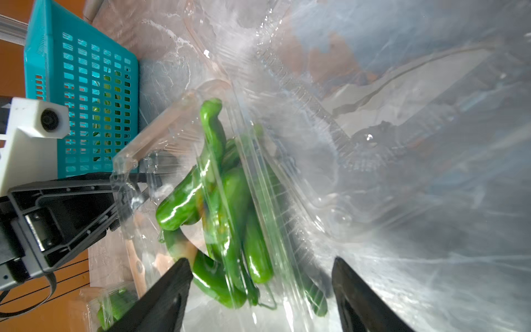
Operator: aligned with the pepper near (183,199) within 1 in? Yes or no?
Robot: no
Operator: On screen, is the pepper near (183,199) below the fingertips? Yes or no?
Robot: no
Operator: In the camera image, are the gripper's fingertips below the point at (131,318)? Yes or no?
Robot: no
